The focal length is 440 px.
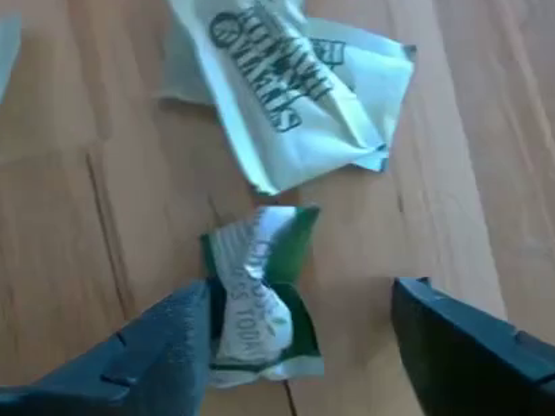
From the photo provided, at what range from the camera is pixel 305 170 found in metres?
0.10

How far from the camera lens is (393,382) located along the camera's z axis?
0.338 ft

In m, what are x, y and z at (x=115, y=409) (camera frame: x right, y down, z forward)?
(-0.020, 0.025, 0.052)

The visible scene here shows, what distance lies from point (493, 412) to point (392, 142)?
0.206 feet

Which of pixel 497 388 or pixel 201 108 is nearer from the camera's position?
pixel 497 388

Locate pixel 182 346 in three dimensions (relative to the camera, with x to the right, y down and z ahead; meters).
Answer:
(-0.017, 0.025, 0.078)

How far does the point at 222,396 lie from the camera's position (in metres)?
0.10

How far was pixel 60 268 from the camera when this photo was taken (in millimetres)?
105

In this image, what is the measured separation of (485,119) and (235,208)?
0.213ft

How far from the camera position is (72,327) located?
0.341ft

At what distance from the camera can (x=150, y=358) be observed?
0.07 m

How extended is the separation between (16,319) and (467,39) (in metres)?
0.13

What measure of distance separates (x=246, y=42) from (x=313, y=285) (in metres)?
0.06

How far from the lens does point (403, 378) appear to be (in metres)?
0.10

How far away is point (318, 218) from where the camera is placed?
0.10 meters

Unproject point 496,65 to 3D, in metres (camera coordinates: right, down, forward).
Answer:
(0.054, -0.035, 0.109)

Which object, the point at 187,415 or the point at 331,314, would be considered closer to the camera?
the point at 187,415

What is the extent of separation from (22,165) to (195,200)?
4.4cm

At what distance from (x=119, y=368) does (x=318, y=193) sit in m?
0.06

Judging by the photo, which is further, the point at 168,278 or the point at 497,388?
the point at 168,278

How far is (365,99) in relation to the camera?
10.6cm
